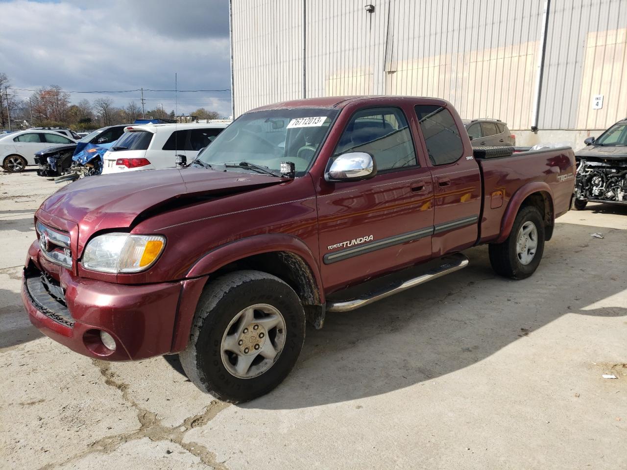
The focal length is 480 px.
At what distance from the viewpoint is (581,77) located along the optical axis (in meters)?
13.3

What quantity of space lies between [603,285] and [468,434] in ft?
11.1

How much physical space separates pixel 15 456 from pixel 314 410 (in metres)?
1.64

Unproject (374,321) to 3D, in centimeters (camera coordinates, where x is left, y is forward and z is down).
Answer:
(-55, 429, 78)

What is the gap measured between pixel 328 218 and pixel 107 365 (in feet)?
6.44

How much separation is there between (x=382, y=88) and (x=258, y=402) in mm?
16685

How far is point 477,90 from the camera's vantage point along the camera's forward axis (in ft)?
50.9

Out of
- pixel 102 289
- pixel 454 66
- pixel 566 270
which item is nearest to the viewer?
pixel 102 289

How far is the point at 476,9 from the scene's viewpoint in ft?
49.3

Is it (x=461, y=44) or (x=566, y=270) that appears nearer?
(x=566, y=270)

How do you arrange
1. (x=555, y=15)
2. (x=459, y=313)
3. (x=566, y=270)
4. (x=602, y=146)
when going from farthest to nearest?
(x=555, y=15) → (x=602, y=146) → (x=566, y=270) → (x=459, y=313)

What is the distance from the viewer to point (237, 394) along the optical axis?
116 inches

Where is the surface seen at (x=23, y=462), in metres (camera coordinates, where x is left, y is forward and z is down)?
(1.51, 2.48, 1.18)

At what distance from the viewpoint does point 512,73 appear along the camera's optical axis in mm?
14523

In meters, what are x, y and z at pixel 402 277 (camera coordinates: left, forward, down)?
(-0.80, 4.32, 0.39)

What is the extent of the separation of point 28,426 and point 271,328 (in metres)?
1.51

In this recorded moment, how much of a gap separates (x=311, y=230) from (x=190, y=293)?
0.94m

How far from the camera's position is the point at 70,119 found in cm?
6962

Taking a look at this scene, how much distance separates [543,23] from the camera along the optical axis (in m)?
13.6

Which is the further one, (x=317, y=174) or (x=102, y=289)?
(x=317, y=174)

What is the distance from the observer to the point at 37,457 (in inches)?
99.5

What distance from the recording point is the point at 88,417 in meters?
2.88

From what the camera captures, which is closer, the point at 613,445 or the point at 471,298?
the point at 613,445
